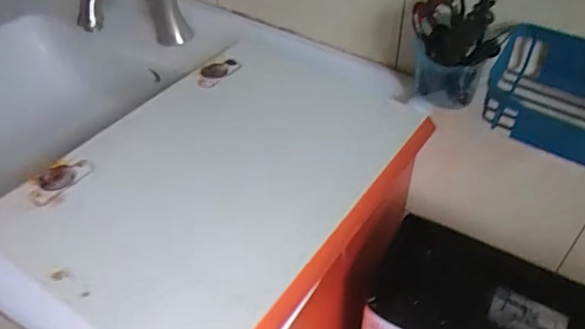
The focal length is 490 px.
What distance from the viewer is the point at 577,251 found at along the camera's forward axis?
2.069 ft

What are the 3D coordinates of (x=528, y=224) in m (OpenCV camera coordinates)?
(0.324, 0.082, 0.640)

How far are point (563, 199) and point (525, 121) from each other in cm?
21.2

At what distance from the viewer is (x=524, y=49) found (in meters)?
0.487

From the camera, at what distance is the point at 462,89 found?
52.8 cm

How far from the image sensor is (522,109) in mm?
435

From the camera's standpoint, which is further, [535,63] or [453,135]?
[453,135]

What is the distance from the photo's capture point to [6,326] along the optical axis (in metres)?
1.169

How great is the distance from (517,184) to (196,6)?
55.9cm

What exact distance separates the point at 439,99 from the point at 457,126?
0.129ft

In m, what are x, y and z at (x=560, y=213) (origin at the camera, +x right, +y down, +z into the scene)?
(0.352, 0.064, 0.607)

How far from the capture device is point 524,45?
0.483m

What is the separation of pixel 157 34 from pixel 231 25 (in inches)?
5.30

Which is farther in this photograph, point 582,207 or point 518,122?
point 582,207

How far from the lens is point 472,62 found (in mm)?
487

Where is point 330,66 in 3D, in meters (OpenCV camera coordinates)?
(0.051, -0.128, 0.645)

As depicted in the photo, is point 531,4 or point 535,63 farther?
point 535,63

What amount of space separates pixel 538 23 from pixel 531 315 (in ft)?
1.022

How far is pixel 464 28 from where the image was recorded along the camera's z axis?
1.497 ft

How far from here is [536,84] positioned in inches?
19.38

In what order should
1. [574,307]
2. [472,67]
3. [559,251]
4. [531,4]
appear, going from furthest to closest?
[559,251] → [574,307] → [472,67] → [531,4]

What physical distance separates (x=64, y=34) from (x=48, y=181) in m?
0.413

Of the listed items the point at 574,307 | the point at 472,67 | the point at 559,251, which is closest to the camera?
the point at 472,67
